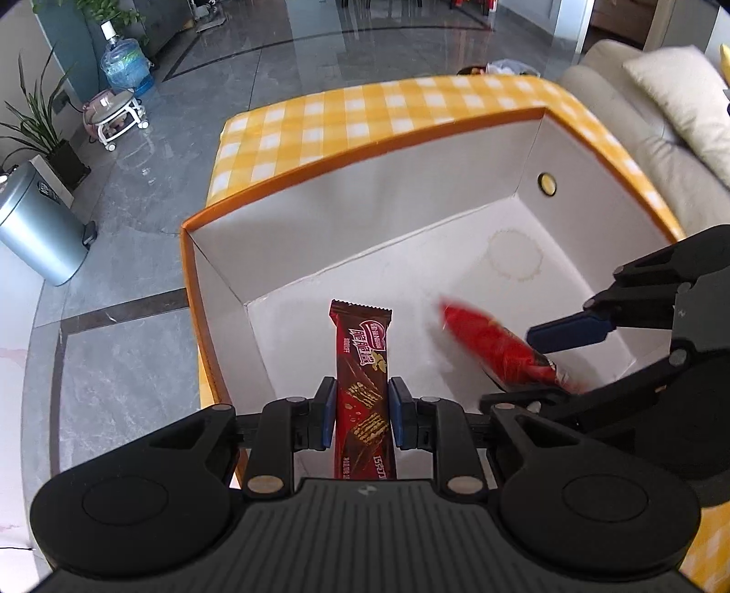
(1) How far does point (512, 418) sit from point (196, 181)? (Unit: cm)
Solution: about 111.3 centimeters
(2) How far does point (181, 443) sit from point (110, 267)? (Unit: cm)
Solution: about 103.9 centimeters
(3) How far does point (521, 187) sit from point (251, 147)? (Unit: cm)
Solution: about 31.4 centimeters
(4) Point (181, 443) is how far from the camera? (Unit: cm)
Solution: about 7.5 centimeters
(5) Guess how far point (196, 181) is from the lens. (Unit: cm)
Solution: about 93.4 centimeters
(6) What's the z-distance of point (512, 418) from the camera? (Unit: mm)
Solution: about 86 millimeters
